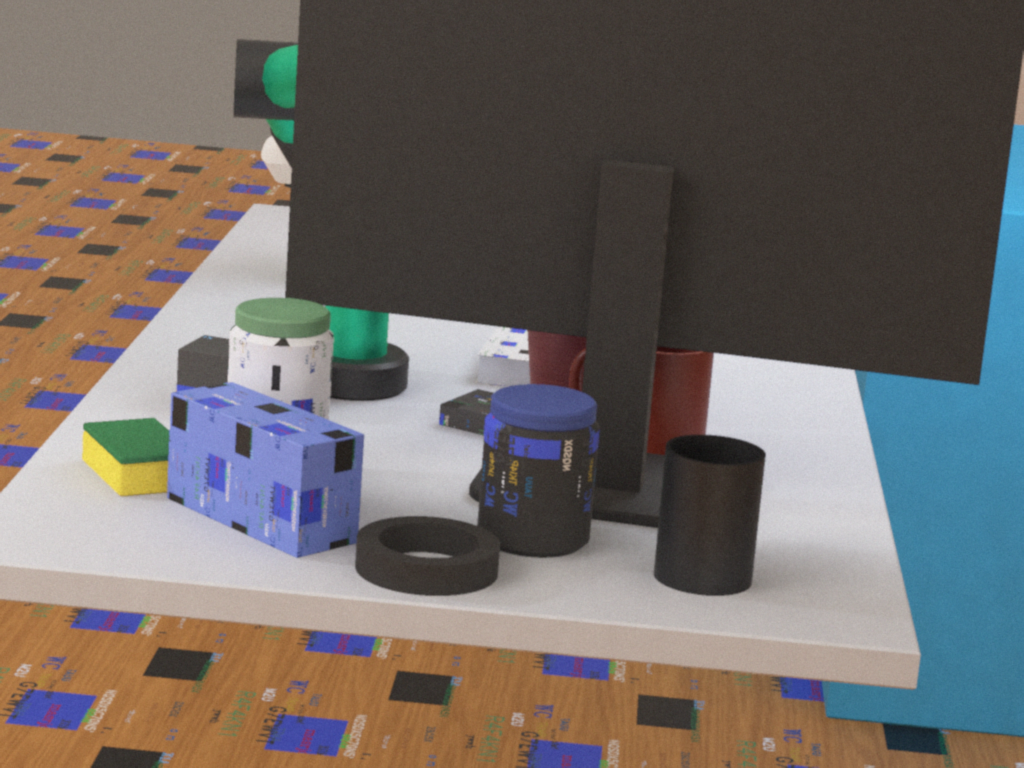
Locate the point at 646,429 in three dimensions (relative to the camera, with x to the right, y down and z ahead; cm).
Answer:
(11.1, 3.7, 201.7)

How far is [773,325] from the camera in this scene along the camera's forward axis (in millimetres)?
1994

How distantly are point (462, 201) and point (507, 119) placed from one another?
0.08 meters

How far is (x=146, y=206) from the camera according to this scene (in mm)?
5842

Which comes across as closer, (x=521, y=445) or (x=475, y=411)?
(x=521, y=445)

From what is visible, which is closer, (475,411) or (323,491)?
(323,491)

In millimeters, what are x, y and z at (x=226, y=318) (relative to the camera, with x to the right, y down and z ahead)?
(-292, -67, 2502)

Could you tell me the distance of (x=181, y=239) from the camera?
5.54 m

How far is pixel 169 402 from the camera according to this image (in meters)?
2.21

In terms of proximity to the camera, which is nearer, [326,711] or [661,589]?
[661,589]

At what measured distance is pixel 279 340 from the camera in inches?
76.63

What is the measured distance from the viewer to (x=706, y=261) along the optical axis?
1.99 m

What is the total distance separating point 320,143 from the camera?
79.80 inches

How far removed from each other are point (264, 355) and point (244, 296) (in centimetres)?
65.6

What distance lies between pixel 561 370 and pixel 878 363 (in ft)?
1.14

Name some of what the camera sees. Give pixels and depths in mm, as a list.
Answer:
- box (265, 468): 1856 mm

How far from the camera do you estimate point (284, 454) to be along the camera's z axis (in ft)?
6.03

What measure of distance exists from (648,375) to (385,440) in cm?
27.3
